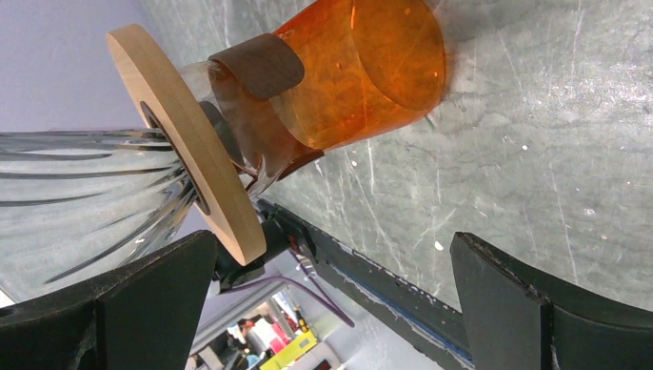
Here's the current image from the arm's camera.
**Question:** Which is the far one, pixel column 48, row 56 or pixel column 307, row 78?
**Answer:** Pixel column 48, row 56.

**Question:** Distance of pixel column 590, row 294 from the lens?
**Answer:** ~8.4 centimetres.

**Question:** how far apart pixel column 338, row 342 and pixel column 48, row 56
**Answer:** ~79.0 centimetres.

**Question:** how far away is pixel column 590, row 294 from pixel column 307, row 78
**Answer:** ~14.3 centimetres.

